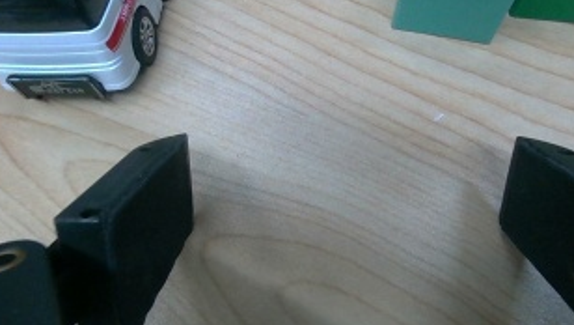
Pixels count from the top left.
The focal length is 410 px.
In this photo, of the spot at pixel (x=520, y=258) and the spot at pixel (x=256, y=40), the one closer to the camera is the spot at pixel (x=520, y=258).
The spot at pixel (x=276, y=228) lies at a distance from the spot at pixel (x=256, y=40) of about 62mm.
The spot at pixel (x=250, y=195) sits 106mm from the camera.
Along the camera's viewing axis, the spot at pixel (x=276, y=228) is 102mm out.
Measured in 3D, the distance from the spot at pixel (x=496, y=142) to the spot at pixel (x=250, y=195) is 69mm.
The distance between the camera and the spot at pixel (x=496, y=142) comes out to 109mm.
